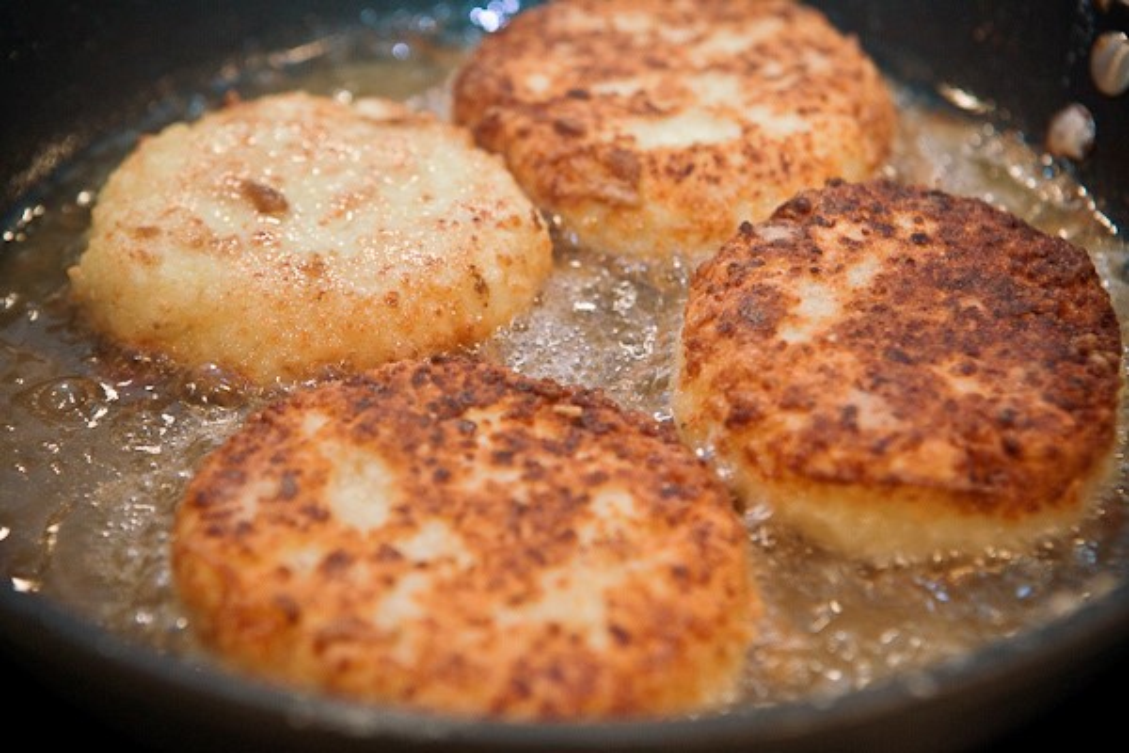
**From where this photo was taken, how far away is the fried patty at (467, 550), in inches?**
approx. 10.7 inches

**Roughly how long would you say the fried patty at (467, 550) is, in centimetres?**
approx. 8.2 centimetres

